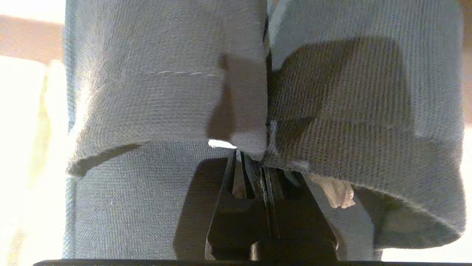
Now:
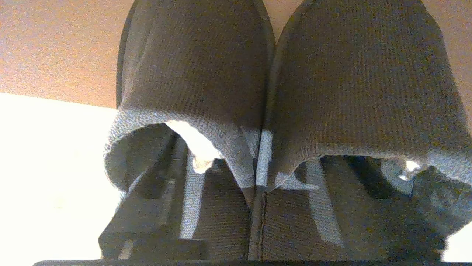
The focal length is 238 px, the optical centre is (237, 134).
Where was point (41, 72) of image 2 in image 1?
out of view
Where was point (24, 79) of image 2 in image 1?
out of view
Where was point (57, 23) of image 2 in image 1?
out of view
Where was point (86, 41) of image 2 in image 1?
out of view
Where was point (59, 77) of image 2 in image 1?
out of view
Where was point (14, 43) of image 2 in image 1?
out of view
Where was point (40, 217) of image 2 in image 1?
[58, 98]
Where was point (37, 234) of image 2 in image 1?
[58, 110]
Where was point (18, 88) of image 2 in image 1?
out of view
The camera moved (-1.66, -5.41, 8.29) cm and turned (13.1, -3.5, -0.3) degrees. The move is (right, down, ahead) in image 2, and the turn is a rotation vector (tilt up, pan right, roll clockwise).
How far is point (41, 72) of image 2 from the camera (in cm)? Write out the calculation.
Same point in image 1: out of view, so can't triangulate
Depth by eye ≈ 15.8 cm
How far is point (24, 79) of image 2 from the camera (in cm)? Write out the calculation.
Same point in image 1: out of view, so can't triangulate
Depth by eye ≈ 15.8 cm
